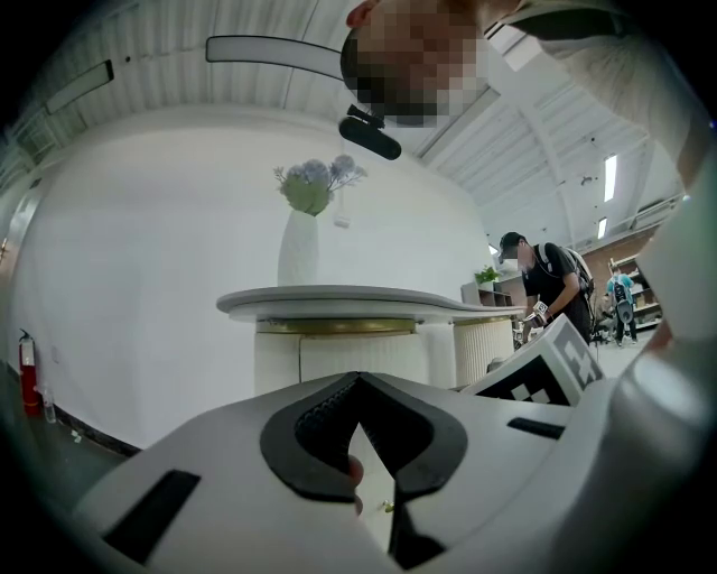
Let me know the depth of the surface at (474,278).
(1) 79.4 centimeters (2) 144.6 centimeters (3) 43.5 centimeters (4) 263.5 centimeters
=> 2
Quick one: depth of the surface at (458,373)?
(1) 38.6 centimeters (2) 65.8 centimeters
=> 2
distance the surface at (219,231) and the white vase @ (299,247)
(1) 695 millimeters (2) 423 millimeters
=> 1
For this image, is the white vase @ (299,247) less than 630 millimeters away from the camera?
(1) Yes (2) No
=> 1
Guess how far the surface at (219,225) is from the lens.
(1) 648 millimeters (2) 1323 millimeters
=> 1
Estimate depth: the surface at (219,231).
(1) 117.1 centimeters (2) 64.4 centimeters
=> 2
